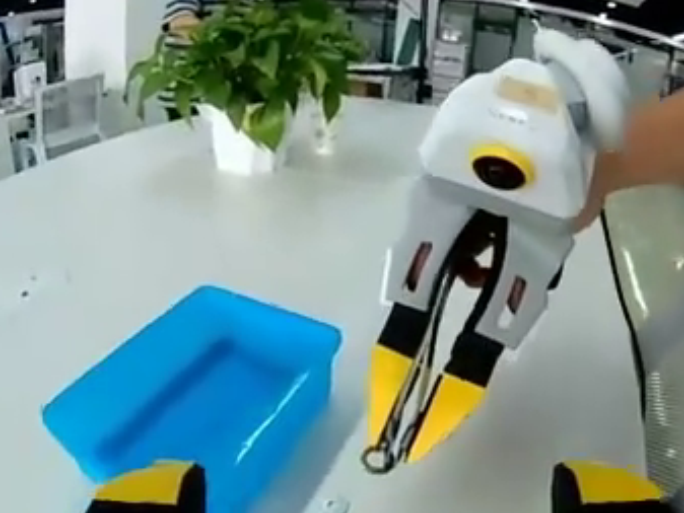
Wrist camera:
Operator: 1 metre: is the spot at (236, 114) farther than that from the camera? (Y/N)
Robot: N
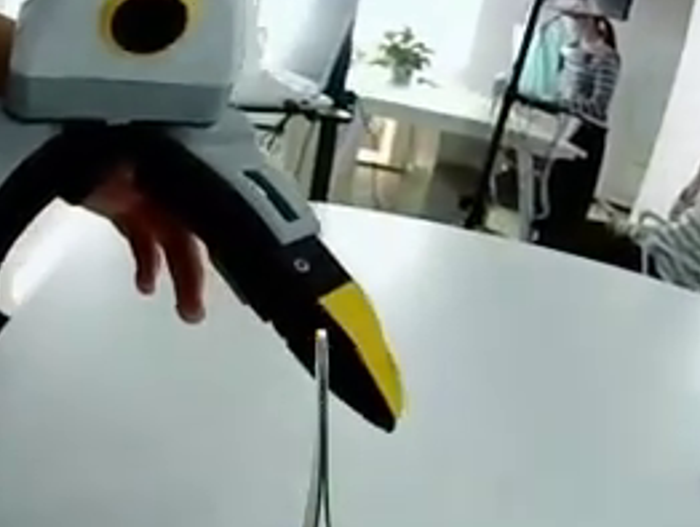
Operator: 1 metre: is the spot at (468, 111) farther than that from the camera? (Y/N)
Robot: Y
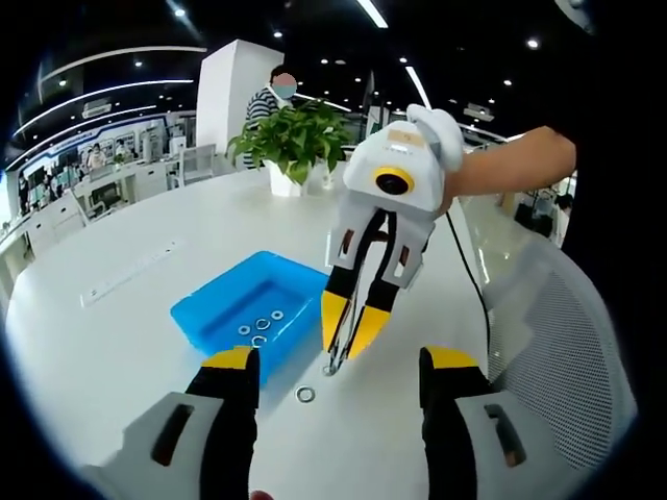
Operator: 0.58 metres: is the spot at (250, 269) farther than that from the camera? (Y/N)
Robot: N
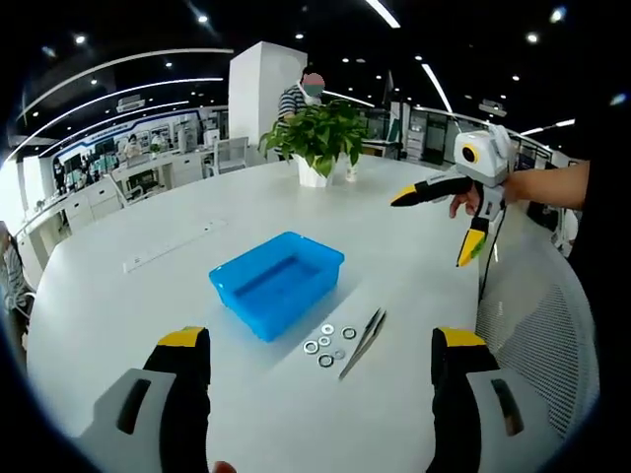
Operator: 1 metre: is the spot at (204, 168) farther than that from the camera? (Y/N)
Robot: Y
